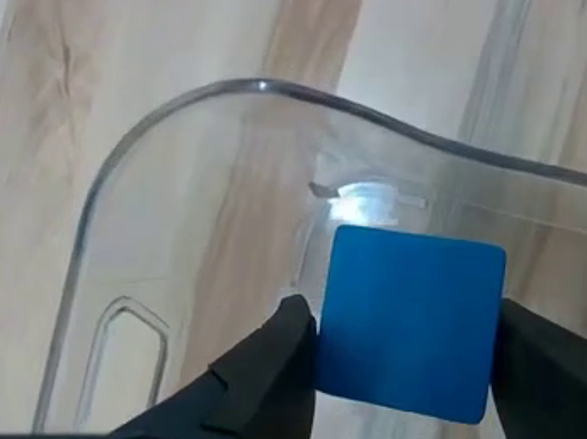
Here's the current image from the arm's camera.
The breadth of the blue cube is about 3.0 centimetres.
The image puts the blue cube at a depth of 9.6 centimetres.
